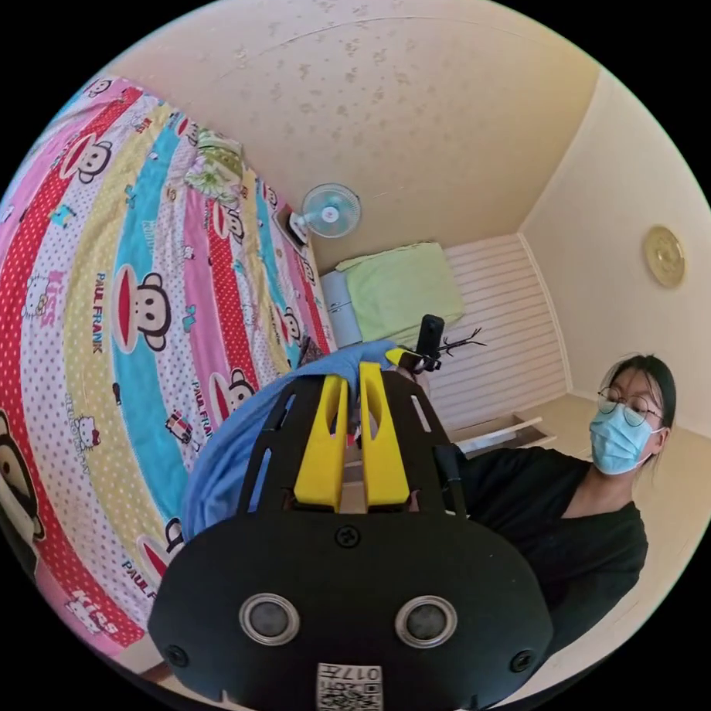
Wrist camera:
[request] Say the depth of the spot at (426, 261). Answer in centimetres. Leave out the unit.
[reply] 169.9
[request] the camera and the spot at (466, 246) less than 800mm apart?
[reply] Nope
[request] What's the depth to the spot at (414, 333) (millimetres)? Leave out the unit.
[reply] 1720
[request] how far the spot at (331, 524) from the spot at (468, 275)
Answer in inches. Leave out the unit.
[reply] 87.2
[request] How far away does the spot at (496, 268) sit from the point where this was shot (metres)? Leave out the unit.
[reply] 1.738
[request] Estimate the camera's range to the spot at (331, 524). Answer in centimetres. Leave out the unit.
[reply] 4.6
